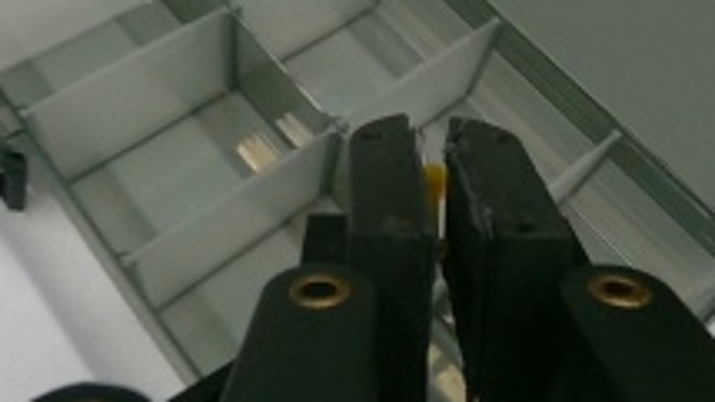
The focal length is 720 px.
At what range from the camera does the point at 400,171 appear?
8.9 centimetres

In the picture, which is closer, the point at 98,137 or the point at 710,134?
the point at 98,137

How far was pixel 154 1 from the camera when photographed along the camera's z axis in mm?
247

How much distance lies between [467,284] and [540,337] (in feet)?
0.034

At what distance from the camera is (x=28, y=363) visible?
0.635 ft

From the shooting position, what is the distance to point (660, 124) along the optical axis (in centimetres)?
24.7

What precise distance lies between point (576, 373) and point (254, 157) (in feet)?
0.552

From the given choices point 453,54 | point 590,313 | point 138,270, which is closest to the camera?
point 590,313

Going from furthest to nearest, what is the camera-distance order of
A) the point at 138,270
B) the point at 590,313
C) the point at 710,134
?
the point at 710,134 > the point at 138,270 > the point at 590,313

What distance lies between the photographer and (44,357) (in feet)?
0.638

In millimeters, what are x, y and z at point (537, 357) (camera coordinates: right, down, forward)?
(20, 17, 82)

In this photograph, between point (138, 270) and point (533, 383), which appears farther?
point (138, 270)

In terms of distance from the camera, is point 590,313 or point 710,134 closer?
point 590,313

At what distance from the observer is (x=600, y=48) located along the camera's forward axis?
0.849 ft

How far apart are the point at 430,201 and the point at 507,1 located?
0.644 feet

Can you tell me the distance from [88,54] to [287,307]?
19.1cm

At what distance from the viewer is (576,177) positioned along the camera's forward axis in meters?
0.202

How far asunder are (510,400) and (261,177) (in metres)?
0.107

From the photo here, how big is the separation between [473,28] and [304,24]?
5.5 centimetres

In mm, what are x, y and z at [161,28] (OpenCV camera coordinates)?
(-67, -59, 243)

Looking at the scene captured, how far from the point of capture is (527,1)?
262 mm

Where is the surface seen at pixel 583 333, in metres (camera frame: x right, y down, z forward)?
(0.021, 0.012, 0.068)

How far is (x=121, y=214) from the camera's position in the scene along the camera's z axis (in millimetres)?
213
